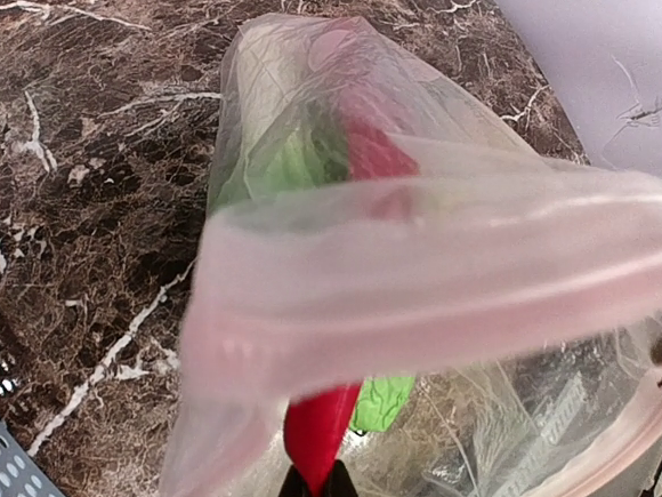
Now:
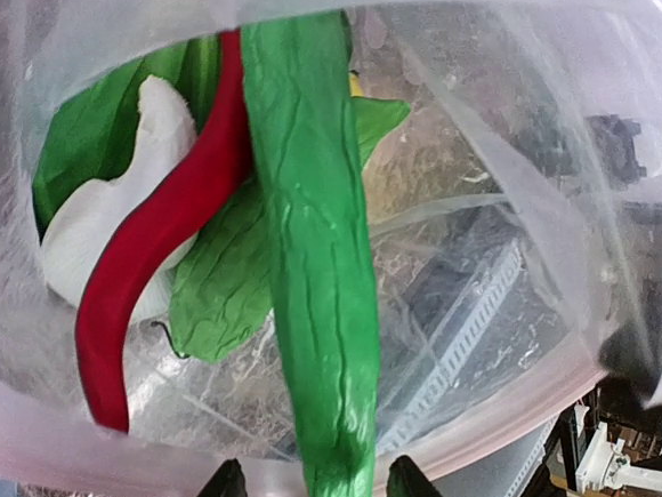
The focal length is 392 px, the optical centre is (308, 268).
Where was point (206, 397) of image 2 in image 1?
out of view
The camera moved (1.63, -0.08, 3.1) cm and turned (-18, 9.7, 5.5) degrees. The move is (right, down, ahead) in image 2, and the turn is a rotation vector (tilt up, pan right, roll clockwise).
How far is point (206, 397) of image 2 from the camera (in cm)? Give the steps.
Match in image 1: out of view, so can't triangulate
Depth ≈ 24.0 cm
